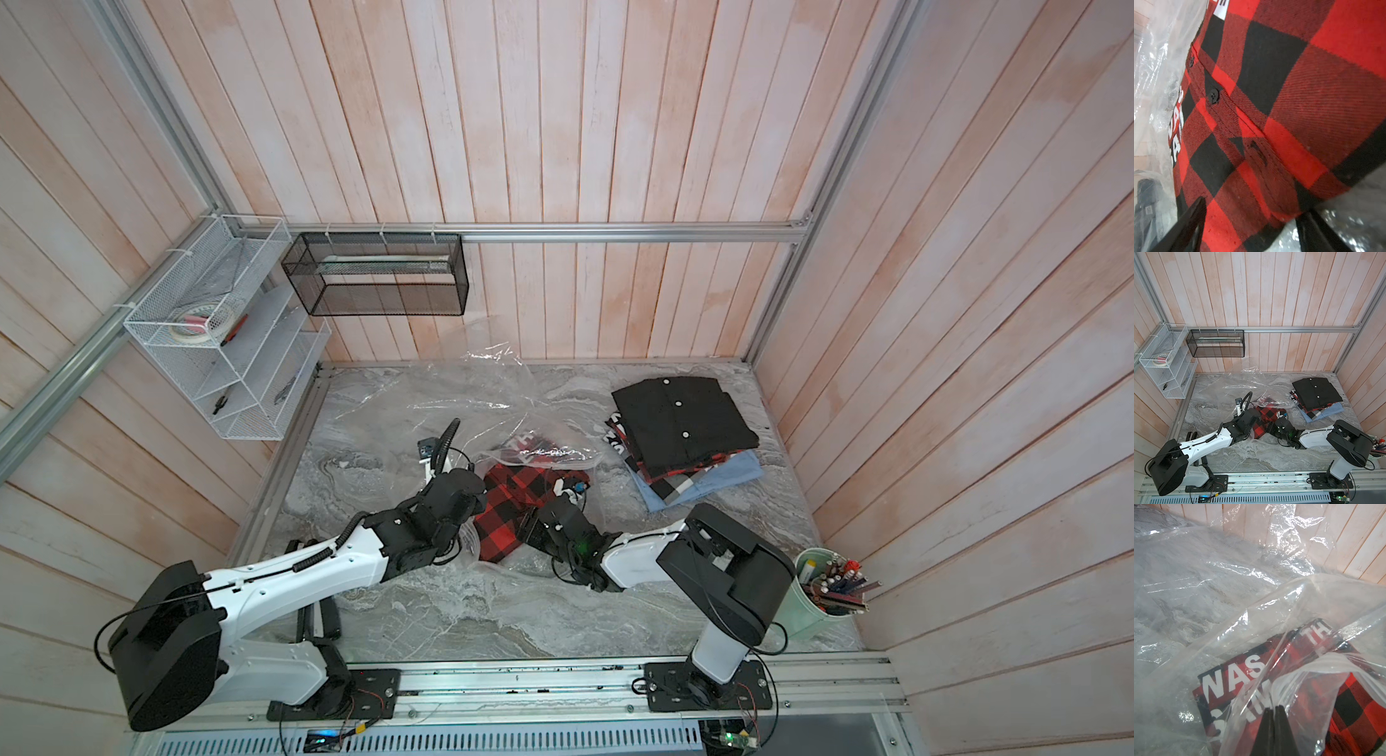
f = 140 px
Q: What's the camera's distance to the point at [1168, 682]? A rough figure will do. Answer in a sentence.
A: It's 22 cm away.
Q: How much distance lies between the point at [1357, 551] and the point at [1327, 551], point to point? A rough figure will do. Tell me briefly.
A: About 9 cm apart.
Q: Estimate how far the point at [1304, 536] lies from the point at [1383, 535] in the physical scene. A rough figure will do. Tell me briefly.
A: About 22 cm, straight-line.
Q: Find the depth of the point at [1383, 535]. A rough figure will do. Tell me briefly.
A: Roughly 36 cm.
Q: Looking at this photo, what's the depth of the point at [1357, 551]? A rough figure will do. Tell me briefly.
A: 41 cm from the camera.
